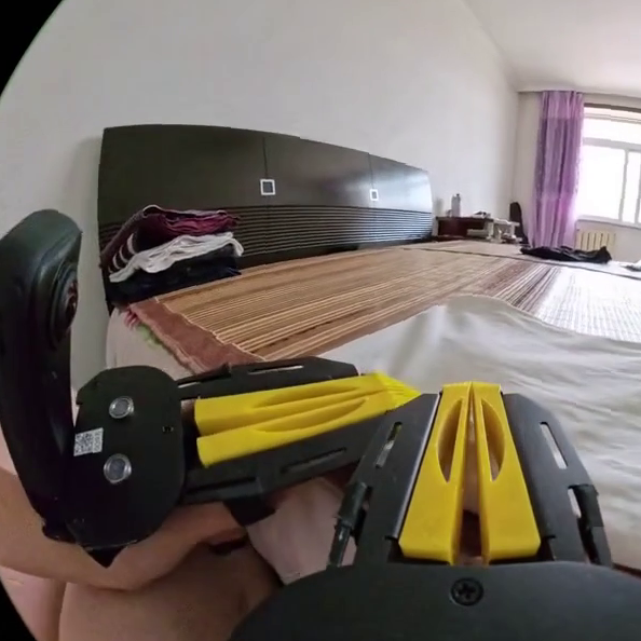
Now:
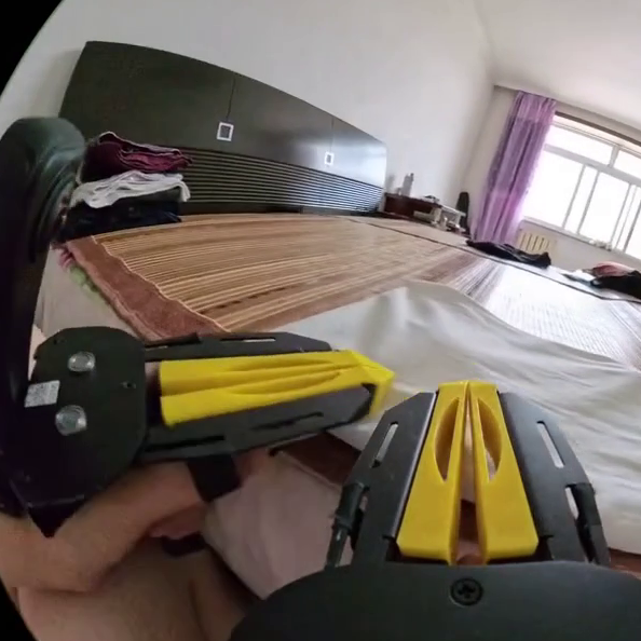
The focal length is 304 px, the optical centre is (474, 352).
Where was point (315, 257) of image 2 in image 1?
[365, 289]
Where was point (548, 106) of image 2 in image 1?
[576, 99]
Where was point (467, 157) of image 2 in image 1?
[510, 167]
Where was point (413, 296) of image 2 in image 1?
[452, 311]
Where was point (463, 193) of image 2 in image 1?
[513, 204]
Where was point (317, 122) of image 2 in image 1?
[355, 162]
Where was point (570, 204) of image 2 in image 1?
[622, 194]
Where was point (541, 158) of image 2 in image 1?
[582, 152]
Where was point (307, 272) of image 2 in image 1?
[359, 302]
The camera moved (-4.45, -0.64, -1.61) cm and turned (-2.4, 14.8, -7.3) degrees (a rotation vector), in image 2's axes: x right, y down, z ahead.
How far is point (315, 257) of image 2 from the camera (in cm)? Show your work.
In image 1: (365, 289)
Lens distortion: too large to triangulate
Depth by eye ≈ 61.0 cm
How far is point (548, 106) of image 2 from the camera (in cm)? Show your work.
In image 1: (576, 99)
Lens distortion: too large to triangulate
Depth by eye ≈ 367.5 cm
